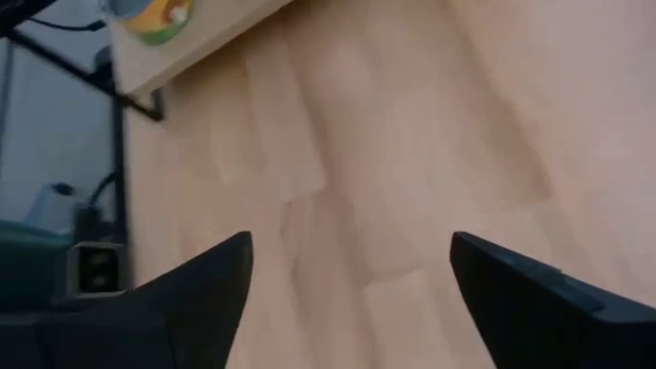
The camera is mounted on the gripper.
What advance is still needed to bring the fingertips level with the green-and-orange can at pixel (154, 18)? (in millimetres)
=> 218 millimetres
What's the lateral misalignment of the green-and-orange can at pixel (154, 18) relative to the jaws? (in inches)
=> 6.2 inches to the left
